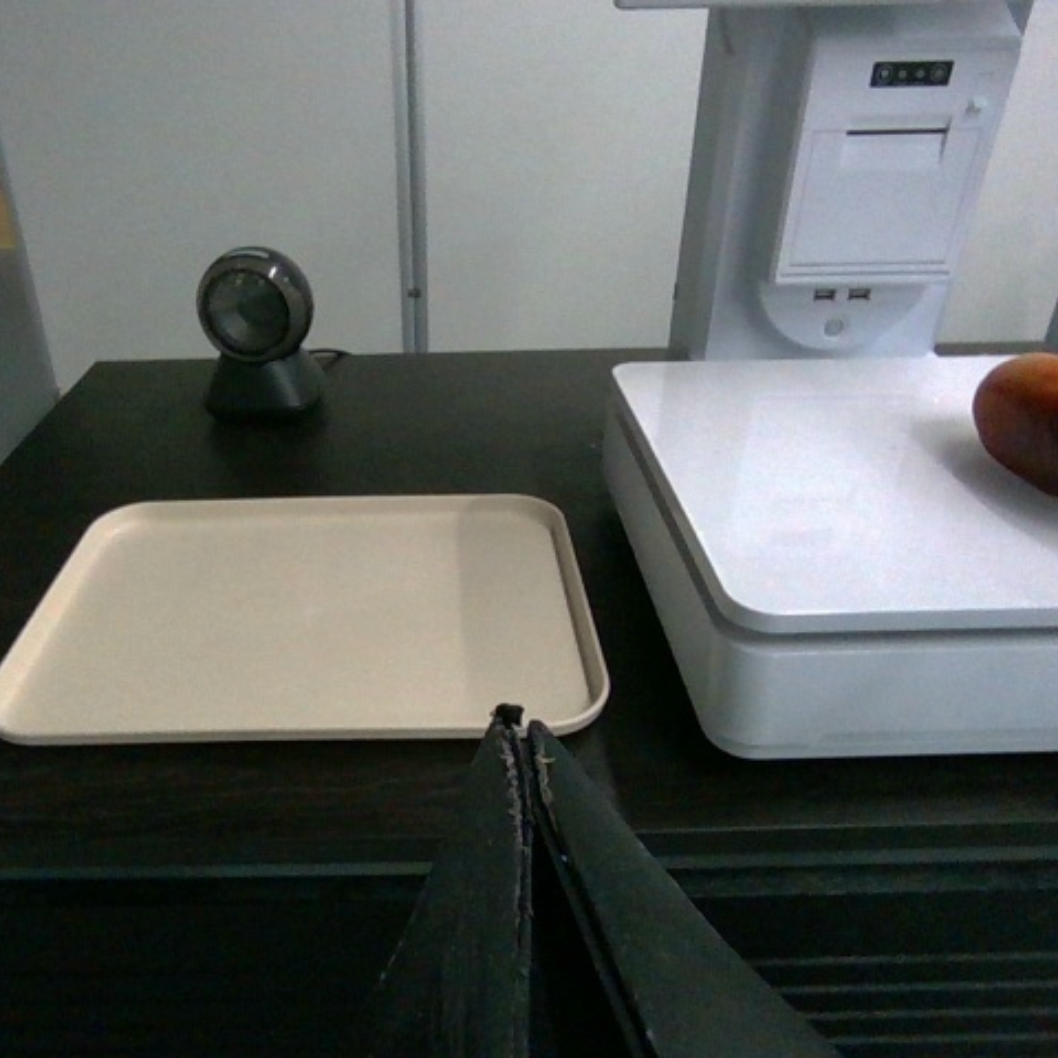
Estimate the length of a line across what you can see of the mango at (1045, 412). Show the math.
Actual span ~ 6.7 cm
Opposite edges: (1045, 353), (1045, 492)
Span in the image = 492 - 353 = 139 px
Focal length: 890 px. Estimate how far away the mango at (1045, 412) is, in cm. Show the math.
Depth = focal length * actual span / span in the image = 890 * 6.7 / 139 = 42.9 cm
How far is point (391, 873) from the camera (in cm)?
37.3
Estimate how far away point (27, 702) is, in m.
0.439
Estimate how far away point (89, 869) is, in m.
0.380
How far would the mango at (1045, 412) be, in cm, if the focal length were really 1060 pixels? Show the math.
Depth = focal length * actual span / span in the image = 1060 * 6.7 / 139 = 51.1 cm
